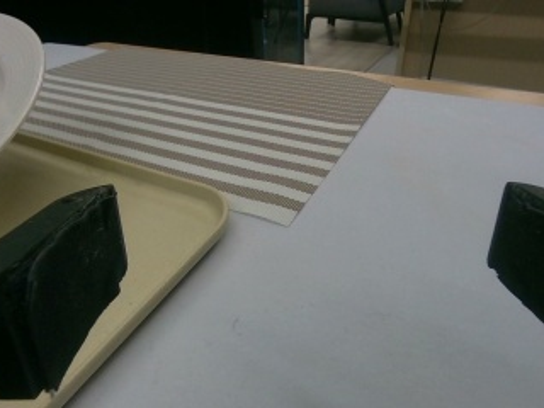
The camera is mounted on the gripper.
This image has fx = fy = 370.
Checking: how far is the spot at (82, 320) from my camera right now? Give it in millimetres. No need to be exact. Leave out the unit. 74
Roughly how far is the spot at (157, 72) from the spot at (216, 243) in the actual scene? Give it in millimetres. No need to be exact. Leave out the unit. 359
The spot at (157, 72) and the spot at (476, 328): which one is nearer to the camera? spot at (476, 328)
